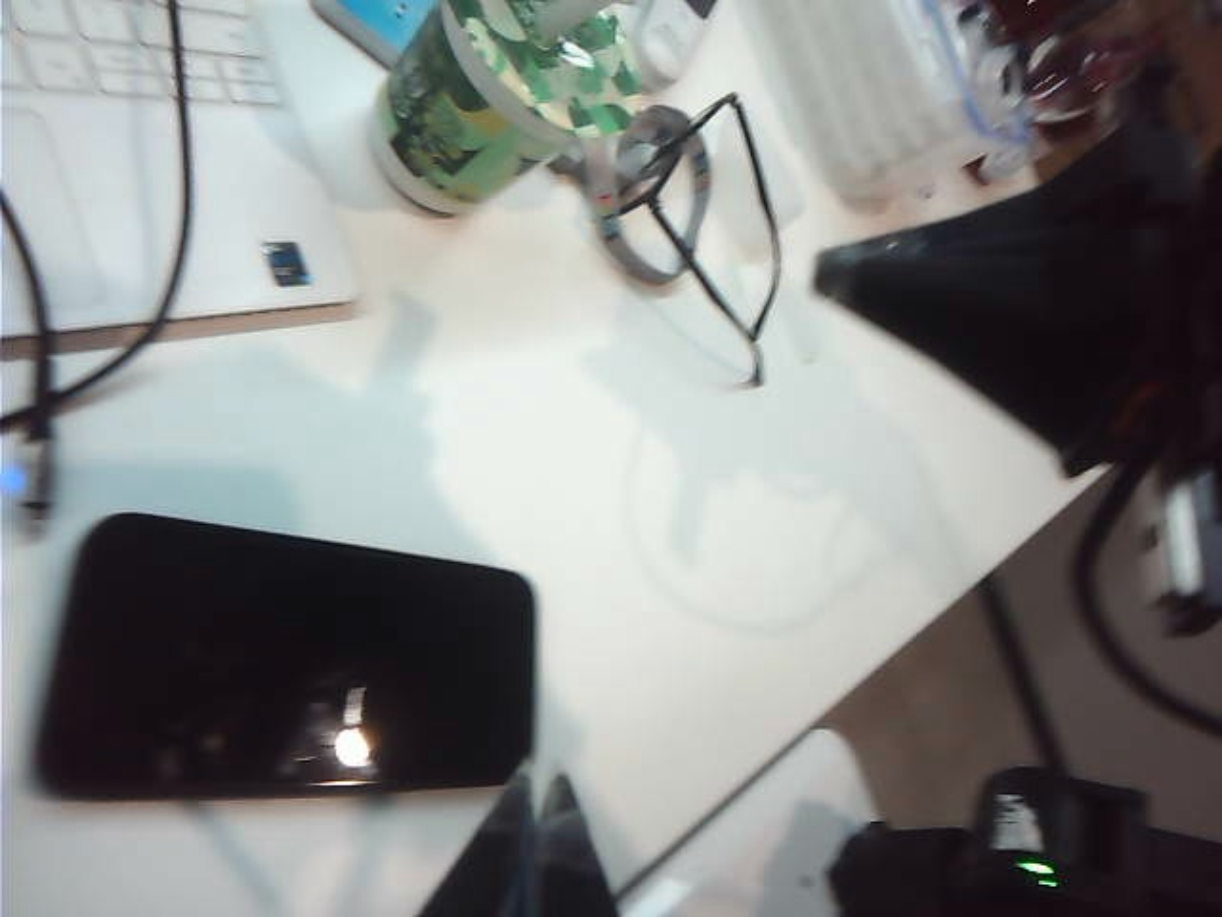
Prompt: Estimate the physical length of the phone located at (235, 660) from the picture.
1) 105 mm
2) 157 mm
Response: 2

Prompt: What gripper opening do I need for the phone located at (235, 660)?
1) 24 mm
2) 80 mm
3) 44 mm
4) 148 mm
Response: 2

Prompt: distance camera the phone located at (235, 660)
1) 267 mm
2) 559 mm
Response: 1

